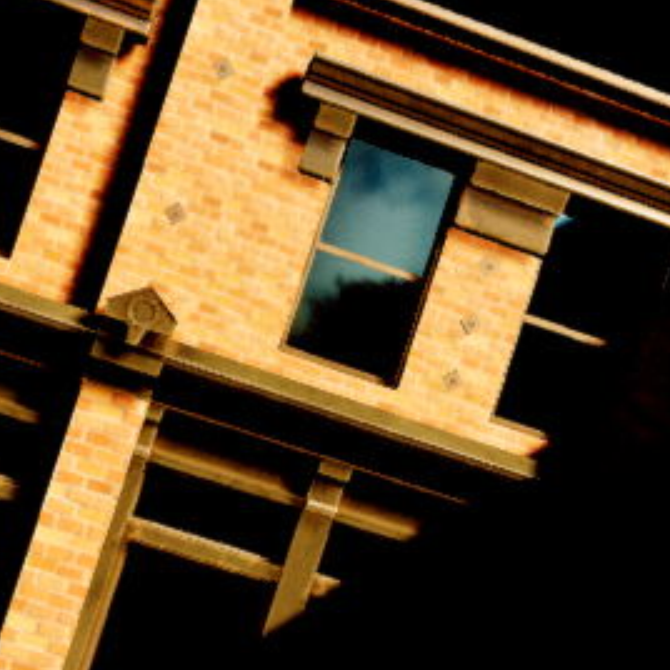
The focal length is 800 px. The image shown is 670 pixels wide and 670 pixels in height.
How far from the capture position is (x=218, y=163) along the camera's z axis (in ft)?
19.8

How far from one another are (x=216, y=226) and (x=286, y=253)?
65cm

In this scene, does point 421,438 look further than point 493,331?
No

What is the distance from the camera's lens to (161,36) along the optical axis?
6.23 m

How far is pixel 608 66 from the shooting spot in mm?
7228

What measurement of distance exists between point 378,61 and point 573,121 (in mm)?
1677

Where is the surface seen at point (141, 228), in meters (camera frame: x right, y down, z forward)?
(-1.46, -0.78, 5.84)

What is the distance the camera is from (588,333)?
23.3 ft

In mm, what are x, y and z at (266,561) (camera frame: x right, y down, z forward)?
(-555, 1767, 6106)

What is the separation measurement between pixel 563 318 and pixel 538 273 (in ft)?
1.40

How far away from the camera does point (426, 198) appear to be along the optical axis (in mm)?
6821

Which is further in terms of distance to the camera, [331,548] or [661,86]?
[661,86]

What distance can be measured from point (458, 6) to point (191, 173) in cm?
266

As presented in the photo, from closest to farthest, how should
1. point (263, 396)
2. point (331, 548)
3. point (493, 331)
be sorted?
point (263, 396), point (331, 548), point (493, 331)

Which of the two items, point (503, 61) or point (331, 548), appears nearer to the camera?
point (331, 548)

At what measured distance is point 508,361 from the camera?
6.88 m

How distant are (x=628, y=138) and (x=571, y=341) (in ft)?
5.60

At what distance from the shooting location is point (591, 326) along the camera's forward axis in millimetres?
7119

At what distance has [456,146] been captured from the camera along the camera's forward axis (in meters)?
6.58

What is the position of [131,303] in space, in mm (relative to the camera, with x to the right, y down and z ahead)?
(-1429, -211, 5416)

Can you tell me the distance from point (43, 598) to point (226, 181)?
336 cm

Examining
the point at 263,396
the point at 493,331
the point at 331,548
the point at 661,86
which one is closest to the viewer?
the point at 263,396

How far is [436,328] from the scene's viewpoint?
6.65 metres
